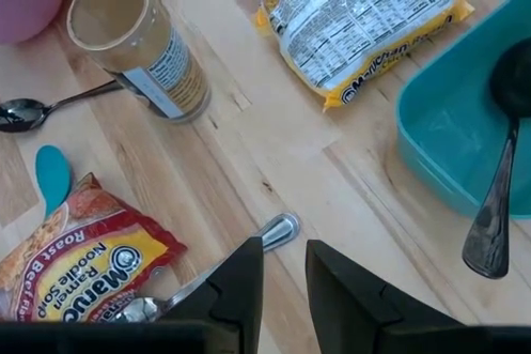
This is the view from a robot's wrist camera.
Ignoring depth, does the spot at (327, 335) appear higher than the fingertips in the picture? No.
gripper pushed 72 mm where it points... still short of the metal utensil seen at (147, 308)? Yes.
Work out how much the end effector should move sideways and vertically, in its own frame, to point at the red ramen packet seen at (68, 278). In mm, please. Aligning the claw with the red ramen packet seen at (68, 278) in the gripper frame takes 143 mm left and 88 mm down.
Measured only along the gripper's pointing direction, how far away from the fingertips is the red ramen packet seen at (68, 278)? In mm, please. In the pointing direction, the distance still to close between the jaws and the red ramen packet is 114 mm.
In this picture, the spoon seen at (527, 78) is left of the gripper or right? Horizontally, the spoon seen at (527, 78) is offset from the gripper to the right.
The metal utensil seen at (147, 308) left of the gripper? Yes.
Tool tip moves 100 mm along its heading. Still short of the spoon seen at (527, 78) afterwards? Yes.
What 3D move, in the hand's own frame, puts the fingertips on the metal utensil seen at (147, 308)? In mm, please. In the end effector's own frame, reaching the metal utensil seen at (147, 308) takes a move of 91 mm left, 118 mm down and 120 mm forward.
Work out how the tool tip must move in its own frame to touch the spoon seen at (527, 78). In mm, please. In the tool frame, the offset from the fingertips to the spoon seen at (527, 78) is 170 mm right, 48 mm up and 145 mm forward.
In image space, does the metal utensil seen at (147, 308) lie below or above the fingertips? The metal utensil seen at (147, 308) appears below the fingertips in the photo.
